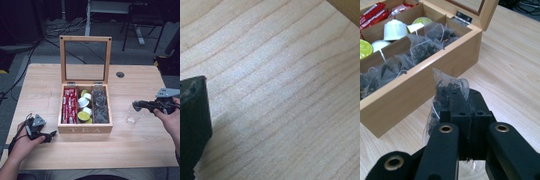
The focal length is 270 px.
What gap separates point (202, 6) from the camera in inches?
5.14

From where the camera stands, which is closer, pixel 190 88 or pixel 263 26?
pixel 190 88

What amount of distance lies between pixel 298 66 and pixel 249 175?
0.156 ft

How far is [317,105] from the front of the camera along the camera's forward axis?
0.104 m

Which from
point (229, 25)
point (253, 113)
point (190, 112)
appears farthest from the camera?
point (229, 25)

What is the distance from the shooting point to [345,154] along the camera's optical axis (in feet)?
0.311

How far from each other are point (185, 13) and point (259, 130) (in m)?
0.067

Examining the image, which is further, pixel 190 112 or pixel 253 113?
pixel 253 113

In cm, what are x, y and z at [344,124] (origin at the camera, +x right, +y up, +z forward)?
(2.8, -1.3, 10.0)

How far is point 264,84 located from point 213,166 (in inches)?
1.43

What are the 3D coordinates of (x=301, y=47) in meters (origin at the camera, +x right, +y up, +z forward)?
(0.014, 0.018, 0.117)

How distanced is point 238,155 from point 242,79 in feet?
0.100

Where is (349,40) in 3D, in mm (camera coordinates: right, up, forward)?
(34, 21, 117)

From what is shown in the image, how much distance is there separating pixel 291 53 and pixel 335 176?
2.09 inches

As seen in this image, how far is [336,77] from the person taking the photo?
109 millimetres

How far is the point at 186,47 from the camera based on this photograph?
12.1 cm

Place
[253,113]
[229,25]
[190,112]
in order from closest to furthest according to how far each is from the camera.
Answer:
[190,112] < [253,113] < [229,25]

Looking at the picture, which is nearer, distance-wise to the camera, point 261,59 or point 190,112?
point 190,112

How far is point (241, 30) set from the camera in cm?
12.3

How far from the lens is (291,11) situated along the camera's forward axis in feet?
0.414

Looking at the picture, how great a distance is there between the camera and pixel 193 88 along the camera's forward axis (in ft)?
0.280

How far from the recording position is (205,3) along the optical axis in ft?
0.432
